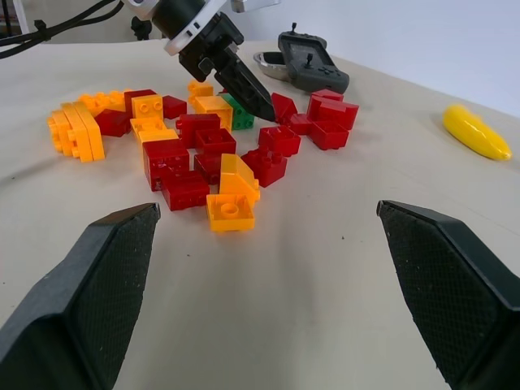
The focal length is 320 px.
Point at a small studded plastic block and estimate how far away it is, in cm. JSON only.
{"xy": [230, 213], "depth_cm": 23.3}
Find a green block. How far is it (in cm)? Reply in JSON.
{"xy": [242, 119], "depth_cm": 36.3}
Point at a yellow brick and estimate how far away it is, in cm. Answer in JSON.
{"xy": [93, 129], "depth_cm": 26.8}
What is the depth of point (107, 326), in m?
0.066
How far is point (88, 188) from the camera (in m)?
0.250
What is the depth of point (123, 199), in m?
0.244
